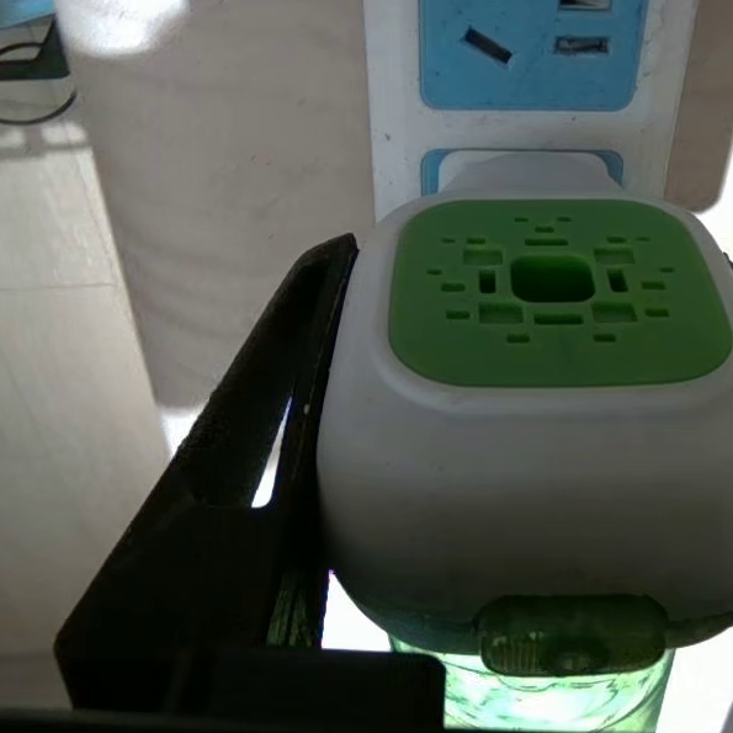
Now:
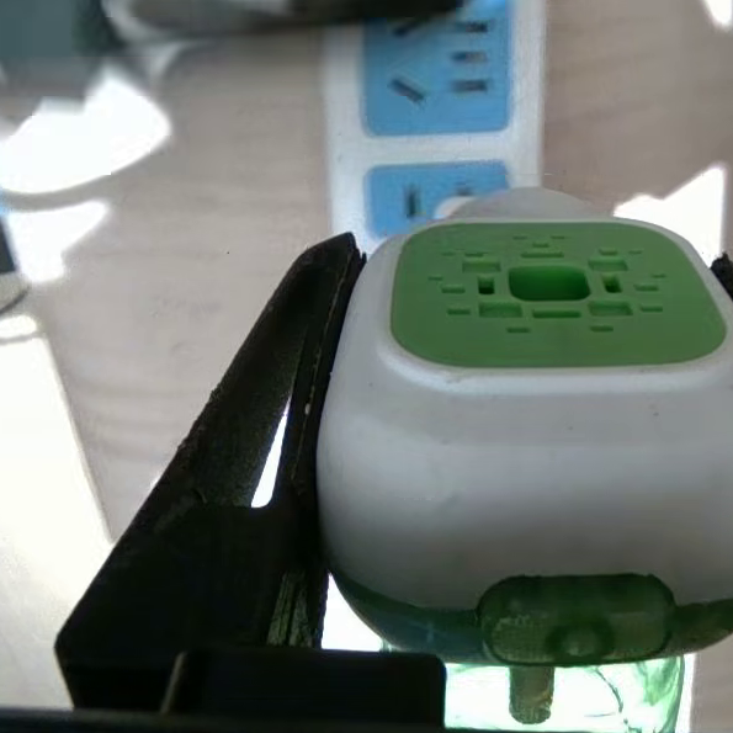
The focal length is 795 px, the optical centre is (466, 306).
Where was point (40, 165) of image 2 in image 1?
out of view
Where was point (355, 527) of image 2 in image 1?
on the gripper
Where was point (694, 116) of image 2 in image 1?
out of view
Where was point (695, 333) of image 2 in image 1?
on the gripper
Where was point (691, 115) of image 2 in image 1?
out of view
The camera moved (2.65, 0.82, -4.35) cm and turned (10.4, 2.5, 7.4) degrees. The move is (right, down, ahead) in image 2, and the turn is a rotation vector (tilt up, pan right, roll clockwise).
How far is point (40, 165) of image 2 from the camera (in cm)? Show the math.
Same point in image 1: out of view, so can't triangulate
Estimated depth ≈ 21.1 cm
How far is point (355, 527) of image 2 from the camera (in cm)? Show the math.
Same point in image 1: it moves with the camera, so can't triangulate
Estimated depth ≈ 7.7 cm
